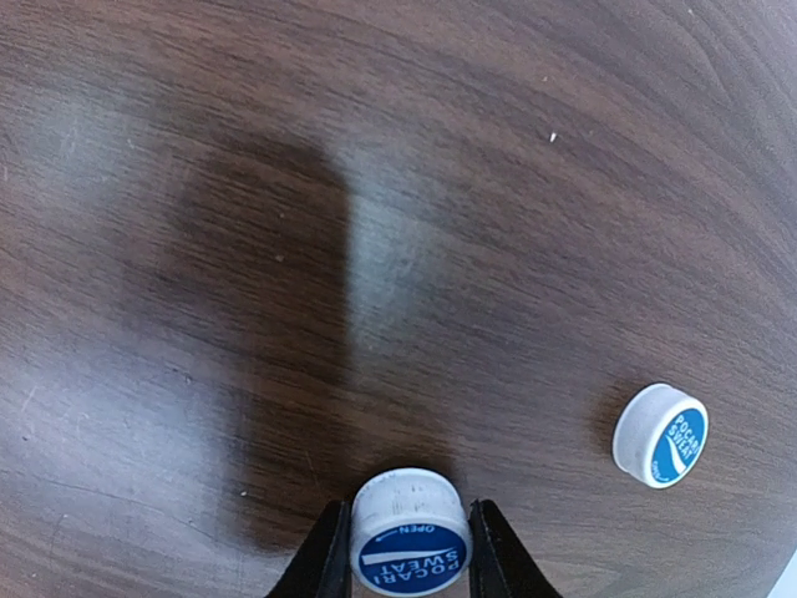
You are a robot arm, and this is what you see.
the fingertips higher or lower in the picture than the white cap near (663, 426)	Lower.
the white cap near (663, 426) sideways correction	Right 70 millimeters.
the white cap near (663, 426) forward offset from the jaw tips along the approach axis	13 millimeters.
